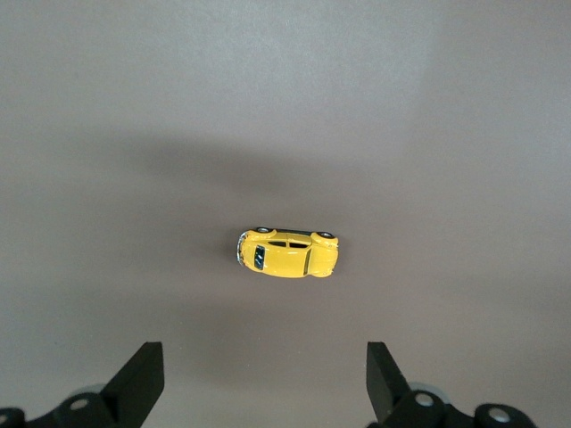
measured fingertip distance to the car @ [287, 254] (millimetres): 191
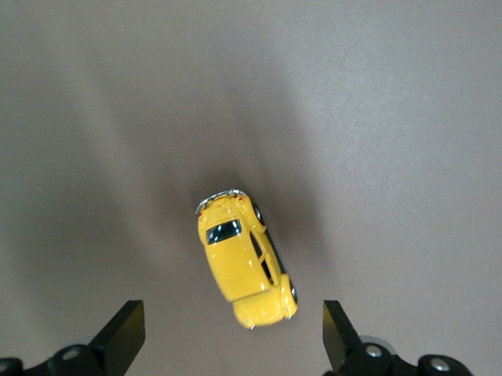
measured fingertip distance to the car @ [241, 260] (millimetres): 44
